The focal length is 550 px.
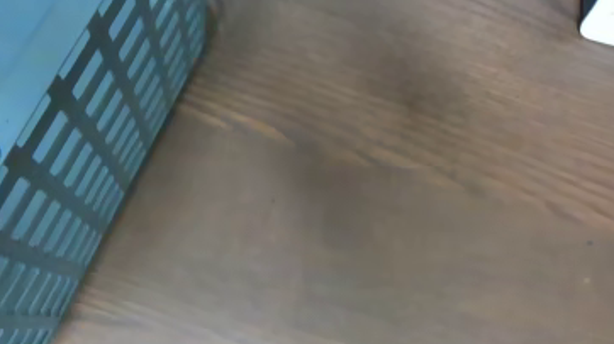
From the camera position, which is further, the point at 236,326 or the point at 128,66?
the point at 236,326

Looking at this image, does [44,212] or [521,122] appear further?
[521,122]

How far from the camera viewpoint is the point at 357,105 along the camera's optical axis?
0.53m

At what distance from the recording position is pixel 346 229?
19.38 inches

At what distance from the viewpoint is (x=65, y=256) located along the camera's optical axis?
15.39 inches

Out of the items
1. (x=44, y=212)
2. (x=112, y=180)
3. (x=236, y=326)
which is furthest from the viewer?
(x=236, y=326)

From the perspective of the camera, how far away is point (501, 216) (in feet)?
1.65

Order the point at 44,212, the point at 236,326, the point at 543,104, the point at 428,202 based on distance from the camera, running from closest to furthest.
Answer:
the point at 44,212
the point at 236,326
the point at 428,202
the point at 543,104

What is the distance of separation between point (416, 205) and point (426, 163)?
43 millimetres

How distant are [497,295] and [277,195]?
0.22 metres

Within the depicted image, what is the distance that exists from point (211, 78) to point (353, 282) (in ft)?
0.76

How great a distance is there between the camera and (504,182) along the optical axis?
51.2 centimetres

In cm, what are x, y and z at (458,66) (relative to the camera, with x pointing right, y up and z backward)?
(15.3, 10.6, -54.8)

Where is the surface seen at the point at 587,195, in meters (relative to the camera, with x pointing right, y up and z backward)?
(0.273, -0.023, -0.512)

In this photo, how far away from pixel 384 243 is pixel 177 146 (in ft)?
0.67

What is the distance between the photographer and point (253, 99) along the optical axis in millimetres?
528

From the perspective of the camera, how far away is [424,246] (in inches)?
19.32

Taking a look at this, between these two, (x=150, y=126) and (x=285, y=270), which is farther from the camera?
(x=285, y=270)

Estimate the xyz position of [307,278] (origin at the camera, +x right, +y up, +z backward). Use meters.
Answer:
(0.002, -0.093, -0.477)

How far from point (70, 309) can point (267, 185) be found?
7.50 inches

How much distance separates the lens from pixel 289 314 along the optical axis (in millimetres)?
468

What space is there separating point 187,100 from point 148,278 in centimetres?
16.5

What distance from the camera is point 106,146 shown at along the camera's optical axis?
36.1cm
